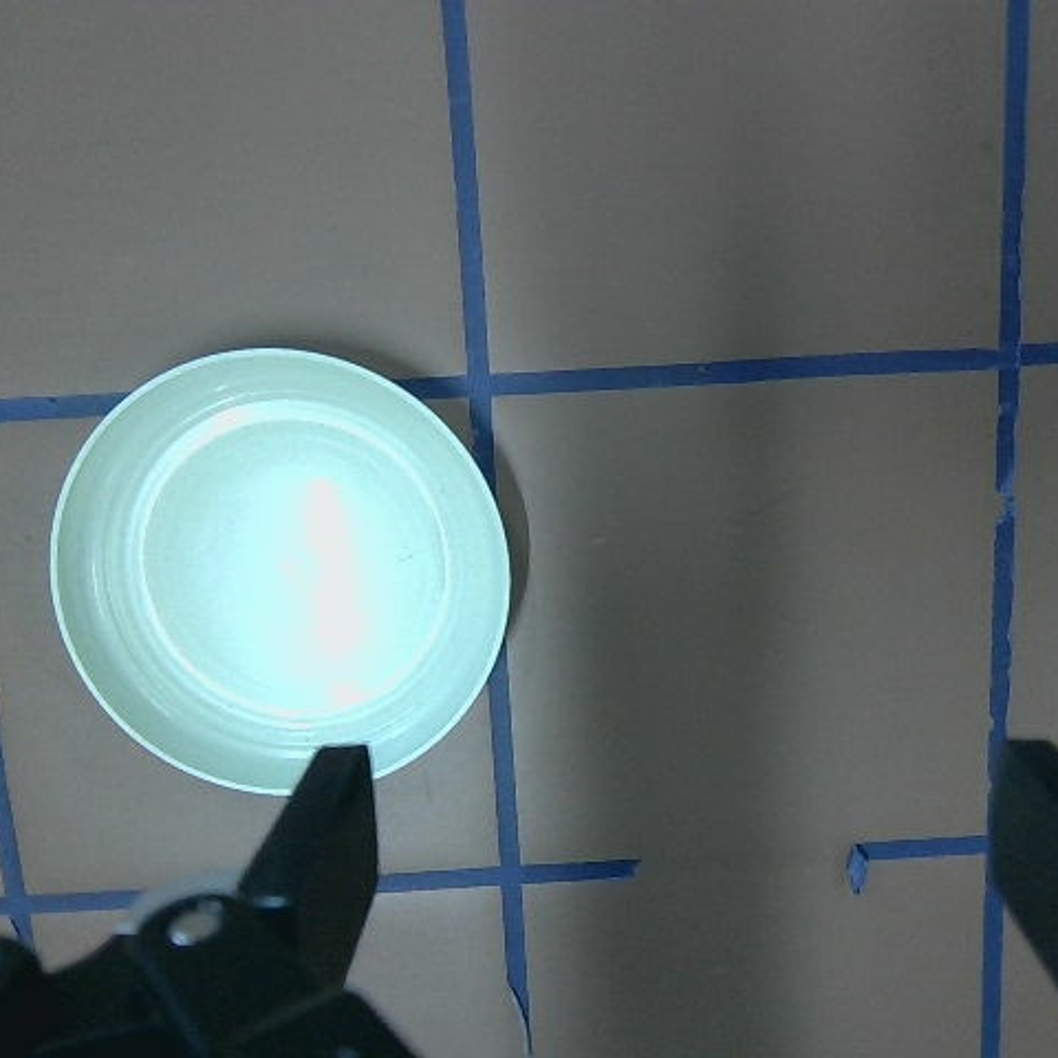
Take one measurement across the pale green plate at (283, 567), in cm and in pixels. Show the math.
Physical size ~ 19.6 cm
Edge pixels: (55, 609), (501, 527)
Apparent size = sqrt((501 - 55)**2 + (609 - 527)**2) = 453 px
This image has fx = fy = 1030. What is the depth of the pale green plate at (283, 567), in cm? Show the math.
Distance from the camera = focal length * physical size / apparent size = 1030 * 19.6 / 453 = 44.6 cm
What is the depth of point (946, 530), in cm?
47.8
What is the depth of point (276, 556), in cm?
46.3
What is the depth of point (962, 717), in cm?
49.6
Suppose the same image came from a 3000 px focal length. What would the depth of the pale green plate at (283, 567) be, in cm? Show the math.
Distance from the camera = focal length * physical size / apparent size = 3000 * 19.6 / 453 = 129.8 cm
